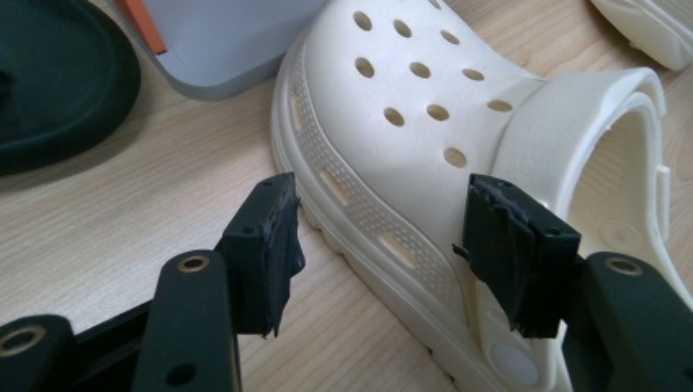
What's the extra depth of the surface at [677, 139] beyond the surface at [260, 280]?

Taking the surface at [260, 280] as the reference, the surface at [677, 139] is farther away by 0.184 m.

I'm wondering how far the surface at [260, 280] is from the surface at [216, 53].

The straight-line distance between the surface at [216, 53] and the surface at [260, 280] is 0.157 m.

How far is the surface at [216, 53] from me, looking through this camera?

The z-distance from the camera to the surface at [216, 53] is 0.188 m.

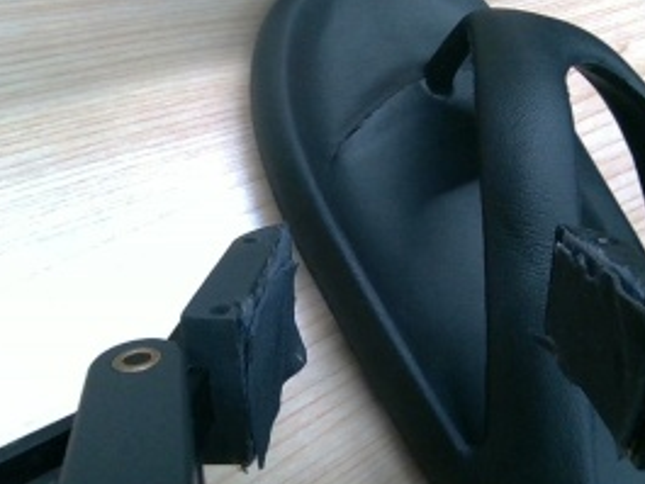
What's the extra depth of the surface at [604, 130] beyond the surface at [54, 346]?

Taking the surface at [54, 346] as the reference, the surface at [604, 130] is farther away by 0.084 m.

I'm wondering how far the surface at [54, 346] is from the surface at [205, 234].

The straight-line distance between the surface at [205, 234] and the surface at [54, 346] is 0.049 m.

How far is the surface at [256, 42] from me, looking through this camera?

The z-distance from the camera to the surface at [256, 42] is 0.176 m.

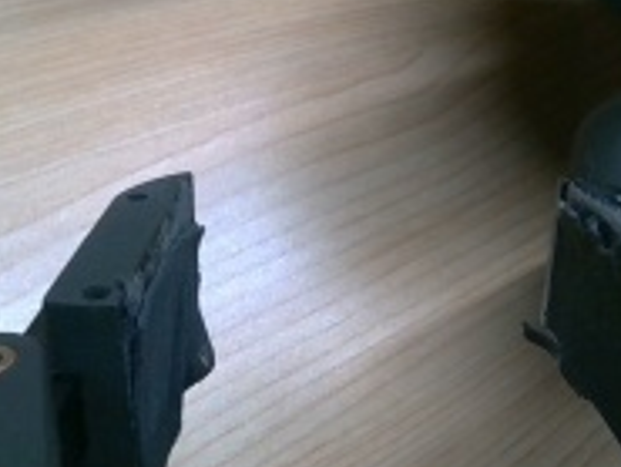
What's the extra depth of the surface at [52, 1] beyond the surface at [565, 233]?

Taking the surface at [565, 233] as the reference, the surface at [52, 1] is farther away by 0.093 m.

I'm wondering how far the surface at [451, 367] is from the surface at [427, 431].

The straight-line distance between the surface at [427, 431] and the surface at [451, 367] is 0.018 m.

How far is the surface at [558, 438] from me, looking through this camera?

The z-distance from the camera to the surface at [558, 438] is 0.189 m.

